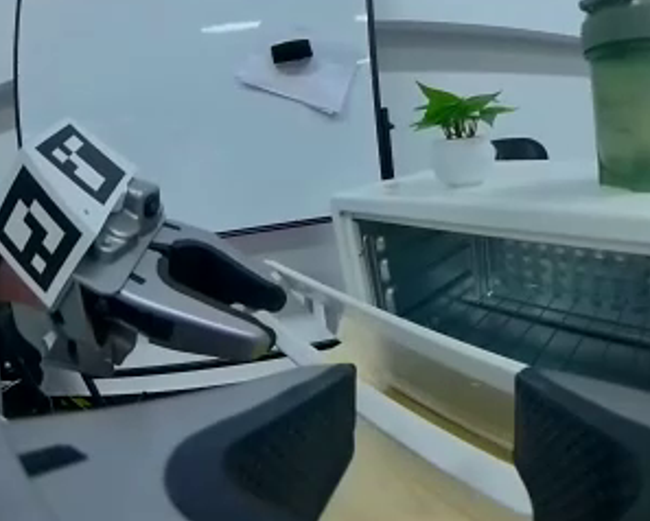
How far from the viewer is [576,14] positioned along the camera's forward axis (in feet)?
2.920

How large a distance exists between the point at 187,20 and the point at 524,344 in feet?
3.741

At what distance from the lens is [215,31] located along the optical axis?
2.758ft

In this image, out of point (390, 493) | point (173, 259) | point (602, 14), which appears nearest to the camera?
point (602, 14)

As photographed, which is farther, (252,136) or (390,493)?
(252,136)

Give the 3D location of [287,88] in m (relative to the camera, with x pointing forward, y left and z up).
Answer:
(0.899, 0.129, 0.484)

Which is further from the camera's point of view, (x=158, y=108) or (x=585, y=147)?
(x=585, y=147)

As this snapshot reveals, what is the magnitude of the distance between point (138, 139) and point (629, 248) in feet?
3.721

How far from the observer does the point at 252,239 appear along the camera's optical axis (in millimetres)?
1302

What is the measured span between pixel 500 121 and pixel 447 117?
123.8 centimetres

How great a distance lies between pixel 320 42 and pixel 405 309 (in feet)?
2.681

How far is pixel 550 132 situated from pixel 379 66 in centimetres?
87.1

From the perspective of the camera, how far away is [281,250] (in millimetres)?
1327

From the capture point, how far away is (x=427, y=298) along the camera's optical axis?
0.465m

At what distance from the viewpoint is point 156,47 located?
0.850 meters

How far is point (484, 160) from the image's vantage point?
253 millimetres

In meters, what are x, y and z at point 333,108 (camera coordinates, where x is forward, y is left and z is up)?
(0.918, -0.008, 0.441)

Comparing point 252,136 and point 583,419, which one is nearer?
point 583,419

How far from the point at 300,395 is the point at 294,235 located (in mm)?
1236

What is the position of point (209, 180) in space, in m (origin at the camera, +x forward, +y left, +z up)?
(0.983, 0.346, 0.223)

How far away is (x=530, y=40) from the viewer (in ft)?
3.402

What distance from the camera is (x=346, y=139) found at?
95.1 centimetres

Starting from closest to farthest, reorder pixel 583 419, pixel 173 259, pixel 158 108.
pixel 583 419 → pixel 173 259 → pixel 158 108
